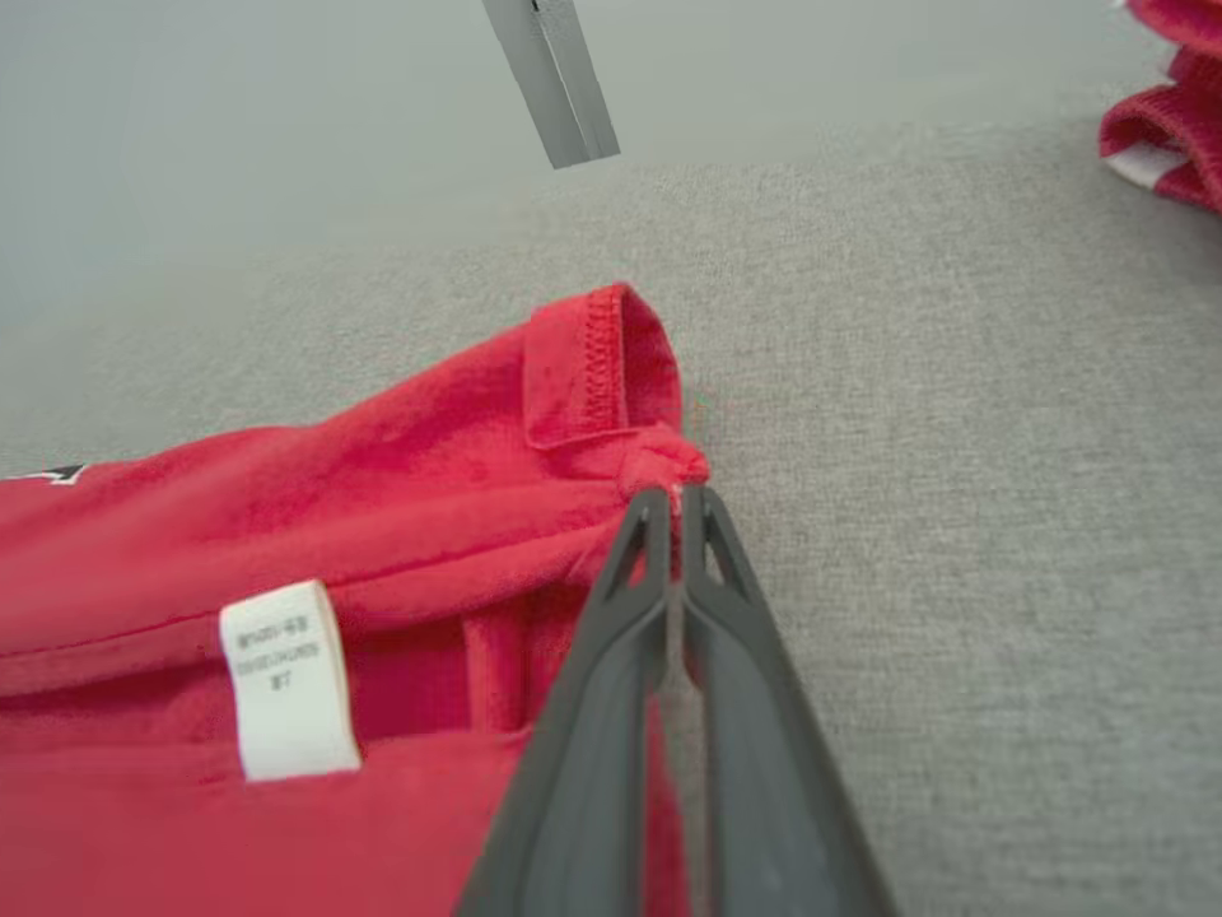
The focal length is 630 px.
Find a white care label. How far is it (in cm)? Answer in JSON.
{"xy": [276, 628], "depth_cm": 10.9}
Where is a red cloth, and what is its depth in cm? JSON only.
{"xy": [373, 494], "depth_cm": 13.7}
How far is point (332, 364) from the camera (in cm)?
23.1
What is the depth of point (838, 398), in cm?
15.3
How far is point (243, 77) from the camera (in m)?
0.602
